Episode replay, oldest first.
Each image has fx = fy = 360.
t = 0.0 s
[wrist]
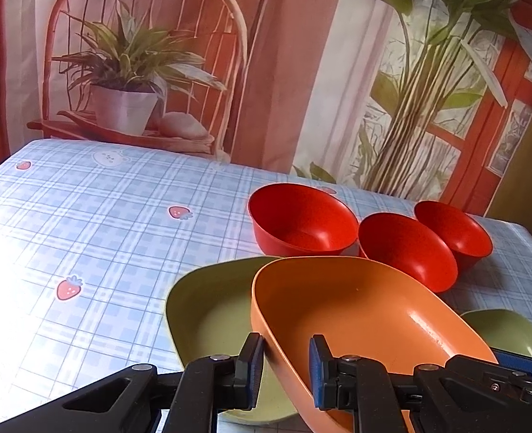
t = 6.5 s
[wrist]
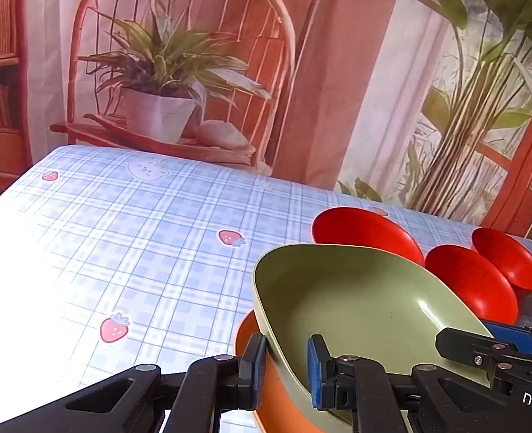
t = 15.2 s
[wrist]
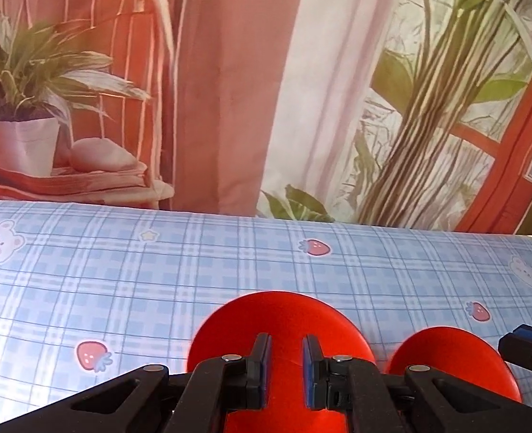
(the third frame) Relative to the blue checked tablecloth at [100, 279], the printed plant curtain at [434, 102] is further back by 7.7 cm.
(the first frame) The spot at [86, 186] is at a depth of 40.2 cm.
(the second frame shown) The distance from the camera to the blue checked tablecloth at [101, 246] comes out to 32.1 cm.
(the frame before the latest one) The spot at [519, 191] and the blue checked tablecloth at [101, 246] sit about 62.1 cm from each other.
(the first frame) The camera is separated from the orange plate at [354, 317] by 19.5 cm.
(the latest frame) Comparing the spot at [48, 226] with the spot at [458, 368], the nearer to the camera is the spot at [458, 368].
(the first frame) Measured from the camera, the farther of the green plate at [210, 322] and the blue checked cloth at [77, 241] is the blue checked cloth.
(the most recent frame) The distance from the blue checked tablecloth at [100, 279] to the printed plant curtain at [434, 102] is 36.3 cm.
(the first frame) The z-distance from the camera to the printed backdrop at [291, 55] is 50.4 cm.
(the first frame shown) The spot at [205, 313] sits 27.7 cm from the camera.
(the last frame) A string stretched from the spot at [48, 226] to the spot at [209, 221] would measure 15.9 cm.
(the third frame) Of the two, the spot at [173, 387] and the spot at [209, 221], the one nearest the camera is the spot at [173, 387].
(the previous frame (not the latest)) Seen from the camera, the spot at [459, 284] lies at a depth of 33.3 cm.
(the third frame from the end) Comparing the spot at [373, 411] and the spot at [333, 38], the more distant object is the spot at [333, 38].
